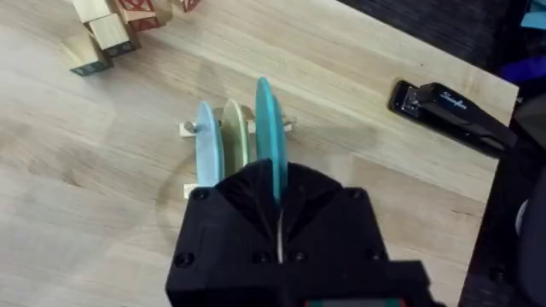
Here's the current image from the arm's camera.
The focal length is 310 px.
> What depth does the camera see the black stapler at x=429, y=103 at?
14.2 inches
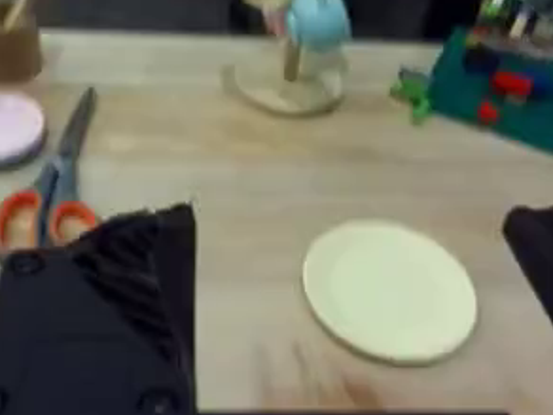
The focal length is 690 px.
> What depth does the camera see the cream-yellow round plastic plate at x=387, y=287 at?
18.5 inches
